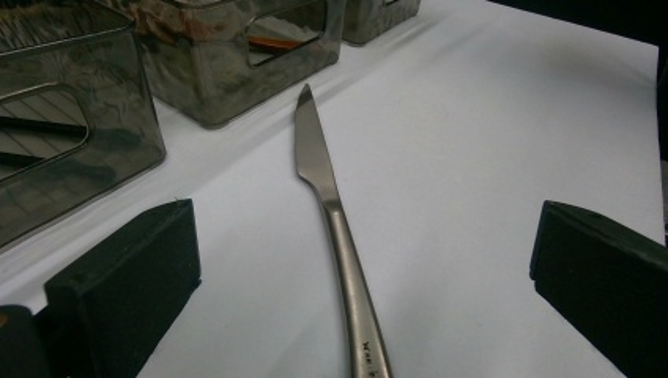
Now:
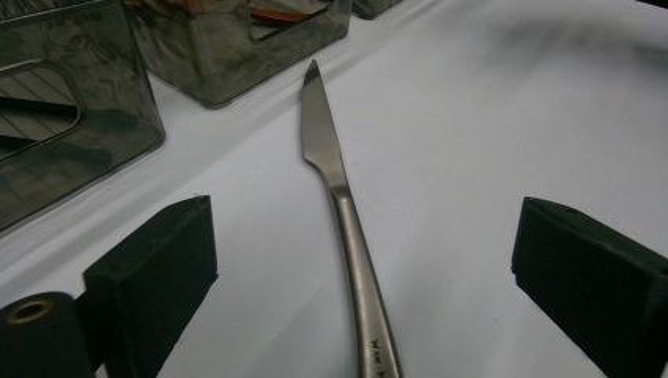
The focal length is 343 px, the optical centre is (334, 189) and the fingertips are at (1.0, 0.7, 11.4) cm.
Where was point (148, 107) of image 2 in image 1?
[151, 127]
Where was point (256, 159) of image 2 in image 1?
[251, 176]
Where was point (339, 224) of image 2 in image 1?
[331, 236]
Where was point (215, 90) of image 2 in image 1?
[213, 111]
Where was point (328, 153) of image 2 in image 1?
[320, 170]
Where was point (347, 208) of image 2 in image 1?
[339, 220]
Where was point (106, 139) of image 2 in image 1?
[110, 157]
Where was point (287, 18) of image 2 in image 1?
[282, 45]
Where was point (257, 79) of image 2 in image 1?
[253, 101]
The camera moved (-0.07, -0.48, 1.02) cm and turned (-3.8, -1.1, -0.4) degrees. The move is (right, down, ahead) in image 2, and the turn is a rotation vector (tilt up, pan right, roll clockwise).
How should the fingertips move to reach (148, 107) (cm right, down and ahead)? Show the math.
Match in image 1: (151, 127)
Lens distortion: small
Without the rotation = (151, 127) rotated by (3.8, 1.1, 0.4) degrees = (157, 103)
Parallax in x = 157 − 148 = 9 px, too small to triangulate
Depth by eye ≈ 17.1 cm
Right of the camera = (x − centre x) × depth / focal length = (148 − 334) × 17.1 / 343 = -9.3 cm
Down from the camera = (y − centre y) × depth / focal length = (107 − 189) × 17.1 / 343 = -4.1 cm
From the fingertips = (right, down, depth) − fingertips = (-9.3, -4.1, 17.1) − (1.0, 0.7, 11.4) = (-10.3, -4.8, 5.7) cm
Between the fingers? no
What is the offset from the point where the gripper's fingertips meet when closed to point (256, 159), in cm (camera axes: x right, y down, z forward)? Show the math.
Match in image 1: (251, 176)
Lens distortion: small
Without the rotation = (251, 176) rotated by (3.8, 1.1, 0.4) degrees = (258, 153)
Parallax in y = 153 − 159 = -6 px, too small to triangulate
Depth by eye ≈ 18.9 cm
Right of the camera = (x − centre x) × depth / focal length = (256 − 334) × 18.9 / 343 = -4.3 cm
Down from the camera = (y − centre y) × depth / focal length = (159 − 189) × 18.9 / 343 = -1.7 cm
From the fingertips = (right, down, depth) − fingertips = (-4.3, -1.7, 18.9) − (1.0, 0.7, 11.4) = (-5.3, -2.4, 7.5) cm
Between the fingers? no
